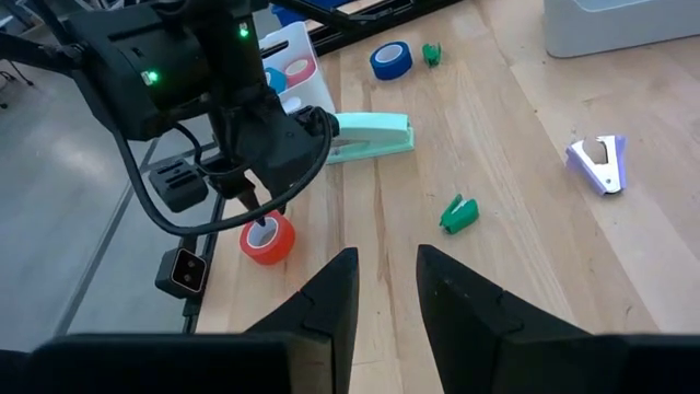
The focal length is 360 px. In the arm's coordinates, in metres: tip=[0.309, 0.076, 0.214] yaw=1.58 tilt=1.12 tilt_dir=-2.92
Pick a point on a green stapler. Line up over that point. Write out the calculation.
Green stapler: at (366, 136)
Spot straight below the gripper: below the picture
Error right in the picture ≈ -0.064 m
Error up in the picture ≈ 0.278 m
Picture right, in the arm's axes = (cos(yaw), sin(yaw)) = (cos(1.58), sin(1.58)) = (-0.009, 1.000)
Picture up, in the arm's axes = (-sin(yaw), cos(yaw)) = (-1.000, -0.009)
Move = error right * picture right + error up * picture up = -0.064 * (-0.009, 1.000) + 0.278 * (-1.000, -0.009) = (-0.277, -0.067) m
New position = tip + move = (0.309, 0.076) + (-0.277, -0.067) = (0.032, 0.009) m
Length of the move = sqrt((-0.277)^2 + (-0.067)^2) = 0.285 m
Lined up already (within 0.02 m)? 0.285 >= 0.02, so no
